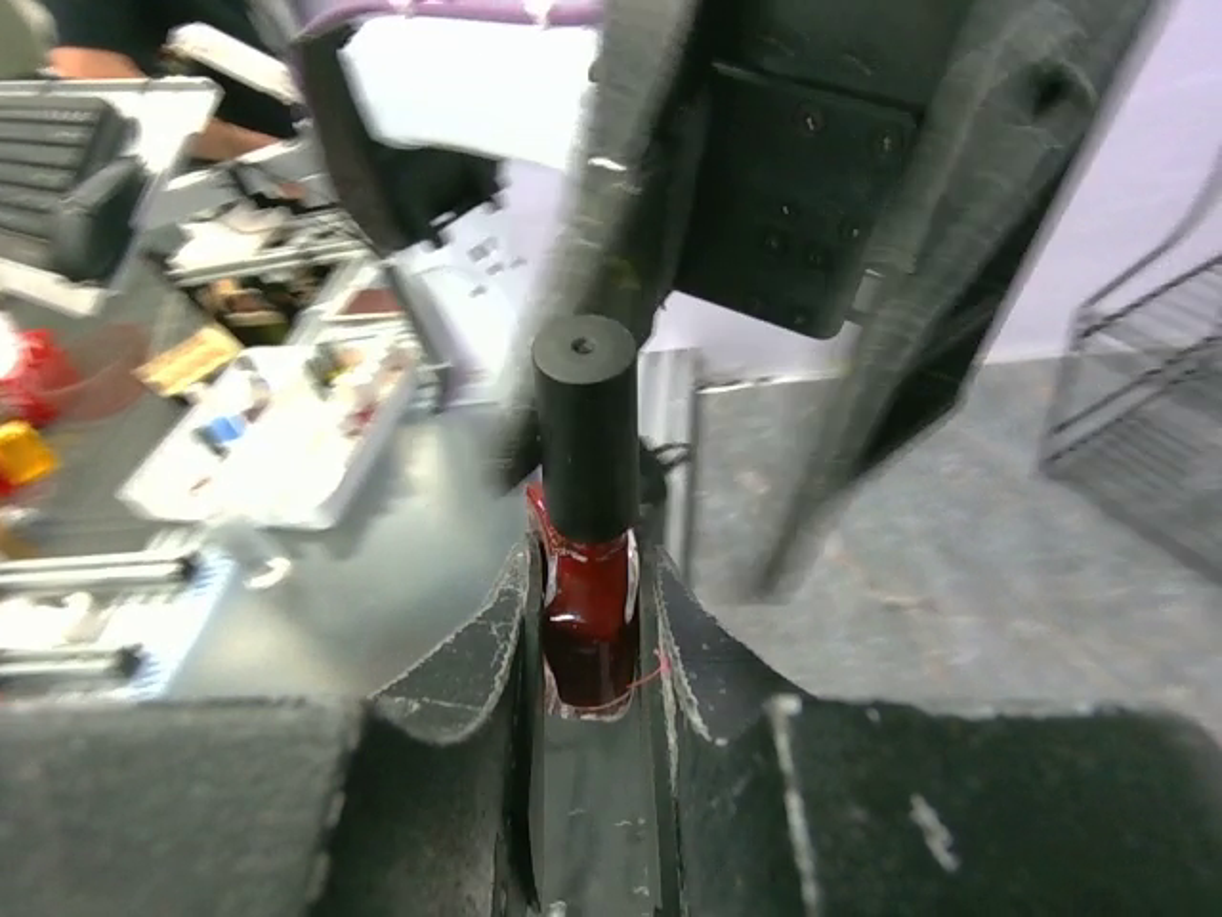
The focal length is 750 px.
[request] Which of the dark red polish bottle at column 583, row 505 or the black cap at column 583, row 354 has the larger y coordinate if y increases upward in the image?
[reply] the black cap
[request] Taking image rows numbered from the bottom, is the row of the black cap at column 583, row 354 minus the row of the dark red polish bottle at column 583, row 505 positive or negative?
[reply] positive
